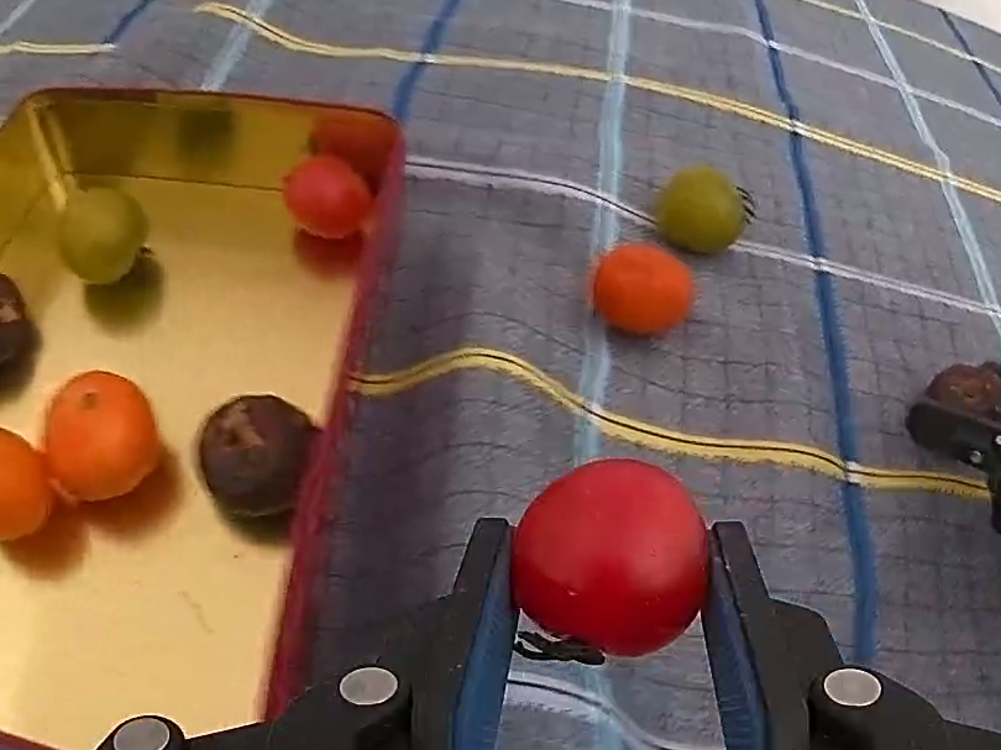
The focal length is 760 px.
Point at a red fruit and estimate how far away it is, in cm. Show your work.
Location: (612, 552)
Opposite edges: (512, 557), (707, 557)
Apparent size = 707 - 512 = 195 px
Real size: about 2.8 cm
Distance from the camera = focal length * real size / apparent size = 760 * 2.8 / 195 = 10.9 cm
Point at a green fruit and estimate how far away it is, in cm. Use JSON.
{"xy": [104, 229], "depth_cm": 23.2}
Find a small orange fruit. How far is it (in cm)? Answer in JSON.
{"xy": [104, 441], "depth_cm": 18.5}
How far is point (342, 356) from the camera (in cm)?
19.9
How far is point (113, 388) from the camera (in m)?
0.193
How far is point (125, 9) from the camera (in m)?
0.368
